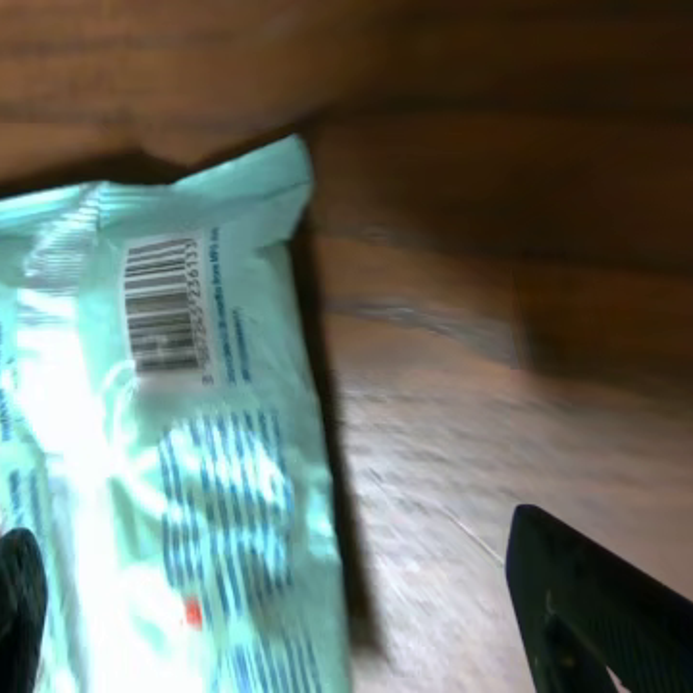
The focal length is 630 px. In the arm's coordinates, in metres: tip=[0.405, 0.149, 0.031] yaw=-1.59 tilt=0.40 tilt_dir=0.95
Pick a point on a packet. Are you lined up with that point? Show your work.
Packet: at (147, 443)
Where the gripper would land: (295, 514)
Error right in the picture ≈ -0.025 m
Error up in the picture ≈ 0.014 m
Picture right, in the arm's axes = (cos(yaw), sin(yaw)) = (cos(-1.59), sin(-1.59)) = (-0.019, -1.000)
Picture up, in the arm's axes = (-sin(yaw), cos(yaw)) = (1.000, -0.019)
Move = error right · picture right + error up · picture up = -0.025 · (-0.019, -1.000) + 0.014 · (1.000, -0.019) = (0.014, 0.025) m
Target = tip + move = (0.405, 0.149) + (0.014, 0.025) = (0.419, 0.174) m
Distance to move = √(0.014² + 0.025²) = 0.029 m
Lined up (within 0.02 m)? 0.029 ≥ 0.02, so no
